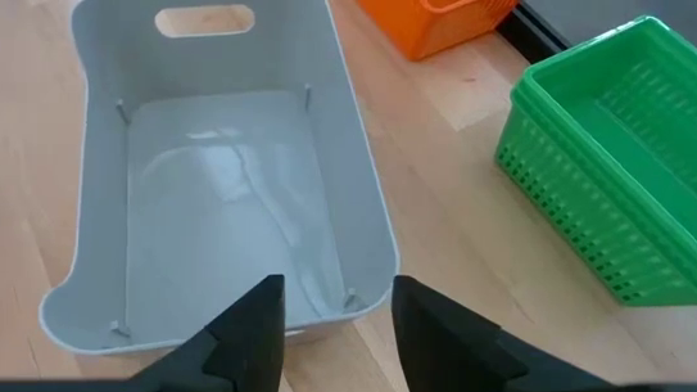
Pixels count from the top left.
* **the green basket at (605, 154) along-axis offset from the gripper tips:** 10.9 centimetres
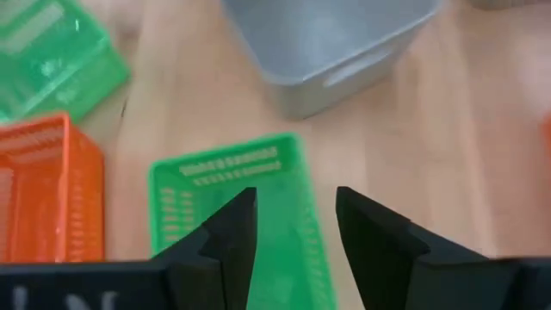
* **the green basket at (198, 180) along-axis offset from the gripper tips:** 11.0 centimetres
